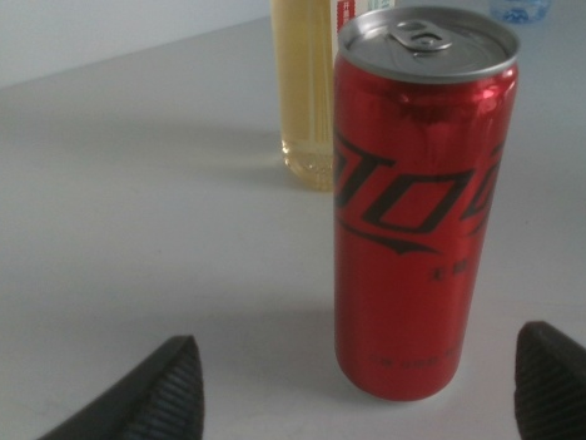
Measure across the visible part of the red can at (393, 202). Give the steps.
Actual span ≈ 5.0 cm
Edge pixels: (334, 200), (490, 206)
Apparent span = √((490 - 334)² + (206 - 200)²) = 156 px
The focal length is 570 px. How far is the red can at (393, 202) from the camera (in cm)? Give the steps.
Depth = focal length × actual span / apparent span = 570 × 5.0 / 156 = 18.3 cm
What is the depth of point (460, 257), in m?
0.188
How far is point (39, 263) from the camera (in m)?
0.308
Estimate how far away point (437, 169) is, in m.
0.162
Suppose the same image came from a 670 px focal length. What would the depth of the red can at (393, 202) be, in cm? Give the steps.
Depth = focal length × actual span / apparent span = 670 × 5.0 / 156 = 21.5 cm
